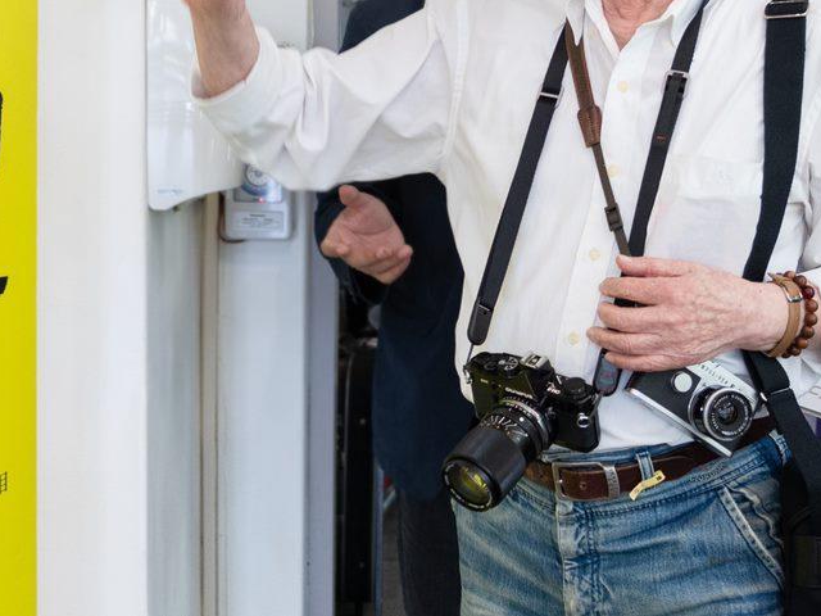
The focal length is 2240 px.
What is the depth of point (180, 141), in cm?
230.9
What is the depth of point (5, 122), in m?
2.03
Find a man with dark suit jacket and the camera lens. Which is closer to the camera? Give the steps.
Man with dark suit jacket: at (412, 211), depth ≈ 235.2 cm
Camera lens: at (495, 454), depth ≈ 193.4 cm
Comparison: 193.4 < 235.2
Answer: camera lens
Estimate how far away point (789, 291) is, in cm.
197.4
